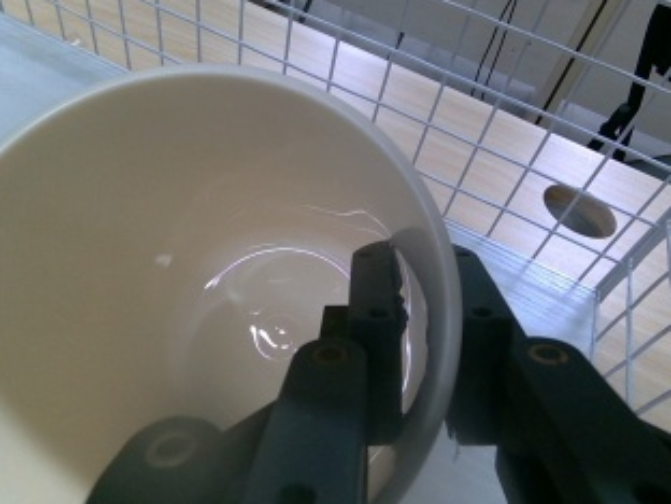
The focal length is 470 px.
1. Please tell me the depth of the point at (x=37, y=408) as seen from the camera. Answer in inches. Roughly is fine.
The camera is 4 inches from the point at (x=37, y=408).
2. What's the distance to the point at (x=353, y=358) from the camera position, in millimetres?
I'd say 70 millimetres.
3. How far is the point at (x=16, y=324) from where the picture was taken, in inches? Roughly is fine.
That's 4 inches.
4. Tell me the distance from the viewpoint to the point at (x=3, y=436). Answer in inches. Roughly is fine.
The camera is 4 inches from the point at (x=3, y=436).
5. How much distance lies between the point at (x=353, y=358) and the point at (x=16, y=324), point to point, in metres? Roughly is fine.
Roughly 0.08 metres in a straight line.
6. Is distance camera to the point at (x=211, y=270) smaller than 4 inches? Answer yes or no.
no
